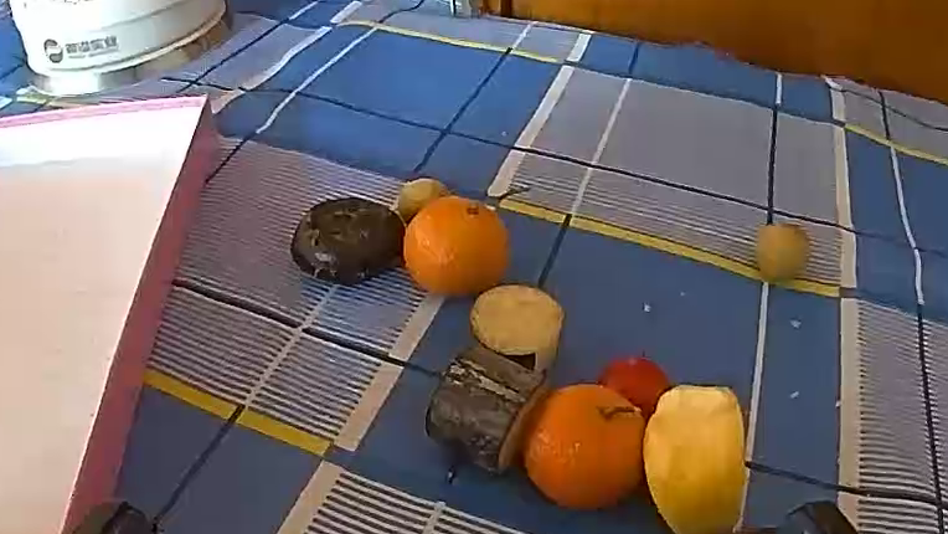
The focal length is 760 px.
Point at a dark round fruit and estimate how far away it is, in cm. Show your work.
Pixel: (351, 237)
Opposite edges: (295, 230), (402, 249)
Size in pixels = √((402 - 295)² + (249 - 230)²) = 109 px
Real size ≈ 4.4 cm
Depth = focal length × real size / size in pixels = 760 × 4.4 / 109 = 30.7 cm
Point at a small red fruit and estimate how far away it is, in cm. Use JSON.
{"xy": [634, 378], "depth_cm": 25.5}
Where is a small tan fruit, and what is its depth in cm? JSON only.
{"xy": [778, 244], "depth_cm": 31.8}
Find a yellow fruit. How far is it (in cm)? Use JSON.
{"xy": [696, 467], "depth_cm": 20.9}
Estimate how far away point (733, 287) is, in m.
0.321
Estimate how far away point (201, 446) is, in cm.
24.8
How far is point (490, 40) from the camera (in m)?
0.495
